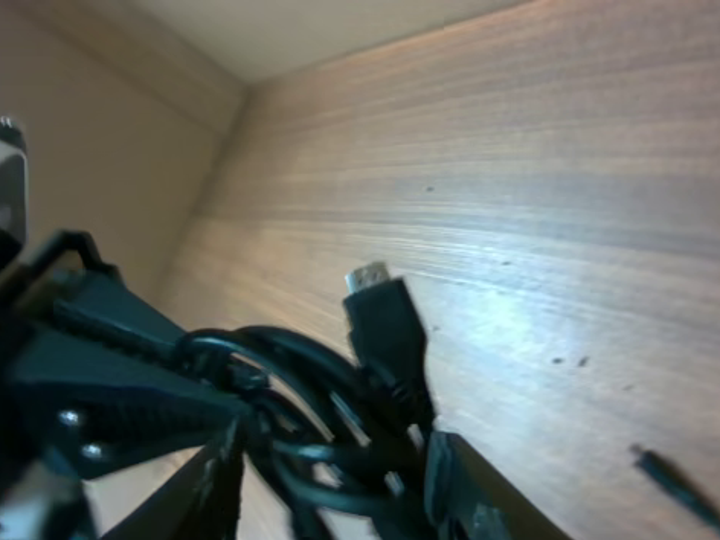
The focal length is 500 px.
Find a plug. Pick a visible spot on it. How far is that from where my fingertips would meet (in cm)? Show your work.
Where the fingertips would meet: pixel (340, 455), depth: about 9.5 cm
Plug: pixel (388, 336), depth: about 13.2 cm
Forward = object depth - fingertip depth = 13.2 - 9.5 = 3.7 cm
Right of the fingertips: about 1.3 cm
Down from the fingertips: about -1.8 cm
Distance = sqrt(forward^2 + right^2 + down^2) = sqrt(3.7^2 + 1.3^2 + (-1.8)^2) = 4.3 cm
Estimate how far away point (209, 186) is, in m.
0.94
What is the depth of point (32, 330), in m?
0.16
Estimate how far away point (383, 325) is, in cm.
13.3
